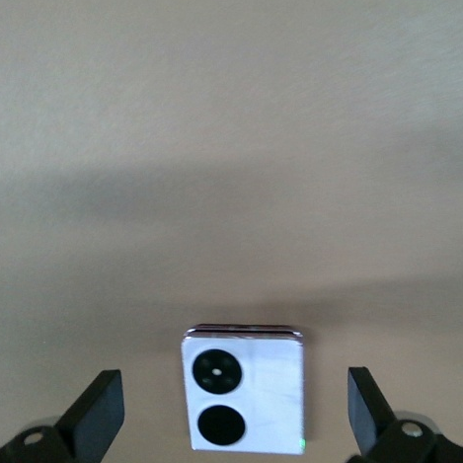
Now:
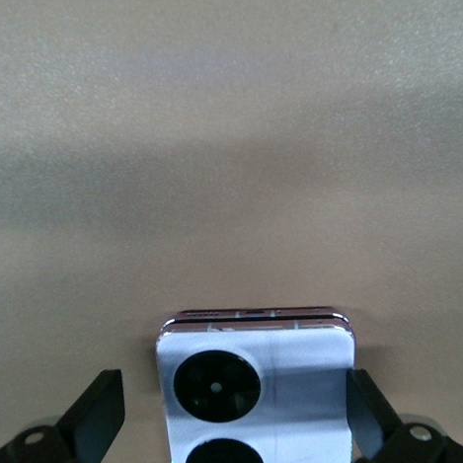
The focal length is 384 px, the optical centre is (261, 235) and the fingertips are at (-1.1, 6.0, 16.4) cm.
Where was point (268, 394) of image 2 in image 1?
[248, 379]
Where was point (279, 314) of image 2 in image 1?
[257, 329]
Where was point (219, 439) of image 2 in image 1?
[218, 405]
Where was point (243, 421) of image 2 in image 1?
[233, 395]
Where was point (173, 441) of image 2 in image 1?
[190, 405]
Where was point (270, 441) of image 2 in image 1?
[249, 409]
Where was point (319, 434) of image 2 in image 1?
[280, 406]
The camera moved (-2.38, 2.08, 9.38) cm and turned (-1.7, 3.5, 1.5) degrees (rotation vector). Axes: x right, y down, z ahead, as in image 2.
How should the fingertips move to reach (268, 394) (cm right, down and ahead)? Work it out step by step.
In image 1: (248, 379)
Lens distortion: small
Corrected for the turn = (248, 379) rotated by (1.7, -3.5, -1.5) degrees = (228, 367)
Shift in x = 228 − 268 = -40 px
Pixels from centre = 228 − 261 = -33 px
Depth = (focal length × move right − pixels from centre × move ahead) / shift = (384 × (-2.38) − (-33) × 9.38) / (-40) = (-913.92 − (-309.54)) / (-40) = -604.38 / (-40) = 15.1 cm
Right of the camera = (x − centre x) × depth / focal length = (268 − 261) × 15.1 / 384 = 0.3 cm
Down from the camera = (y − centre y) × depth / focal length = (394 − 235) × 15.1 / 384 = 6.3 cm
From the fingertips = (right, down, depth) − fingertips = (0.3, 6.3, 15.1) − (-1.1, 6.0, 16.4) = (1.4, 0.3, -1.3) cm
Would closing now pinch that exact spot? yes
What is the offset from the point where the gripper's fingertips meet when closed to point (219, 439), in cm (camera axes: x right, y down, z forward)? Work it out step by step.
In image 1: (218, 405)
Lens distortion: small
Corrected for the turn = (218, 405) rotated by (1.7, -3.5, -1.5) degrees = (199, 394)
Shift in y = 394 − 439 = -45 px
Pixels from centre = 394 − 235 = 159 px
Depth = (focal length × move down − pixels from centre × move ahead) / shift = (384 × 2.08 − 159 × 9.38) / (-45) = (798.72 − 1491.42) / (-45) = -692.7 / (-45) = 15.4 cm
Right of the camera = (x − centre x) × depth / focal length = (219 − 261) × 15.4 / 384 = -1.7 cm
Down from the camera = (y − centre y) × depth / focal length = (439 − 235) × 15.4 / 384 = 8.2 cm
From the fingertips = (right, down, depth) − fingertips = (-1.7, 8.2, 15.4) − (-1.1, 6.0, 16.4) = (-0.6, 2.2, -1.0) cm
Would closing now pinch that exact spot? no
